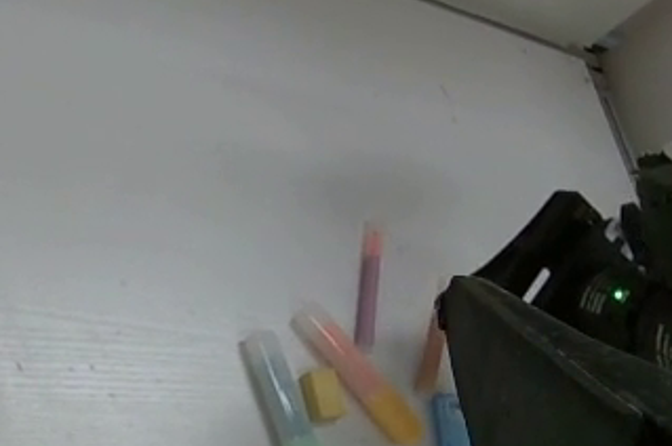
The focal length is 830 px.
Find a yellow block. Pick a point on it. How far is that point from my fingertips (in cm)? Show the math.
Where the fingertips would meet: pixel (197, 293), depth ≈ 14.9 cm
Yellow block: pixel (323, 396), depth ≈ 54.3 cm
Forward = object depth - fingertip depth = 54.3 - 14.9 = 39.4 cm
Right of the fingertips ≈ 6.8 cm
Down from the fingertips ≈ 11.1 cm
Total distance = sqrt(forward^2 + right^2 + down^2) = sqrt(39.4^2 + 6.8^2 + 11.1^2) = 41.5 cm
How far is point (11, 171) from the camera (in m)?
0.517
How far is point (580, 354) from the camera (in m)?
0.103
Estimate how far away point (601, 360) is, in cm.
10.1
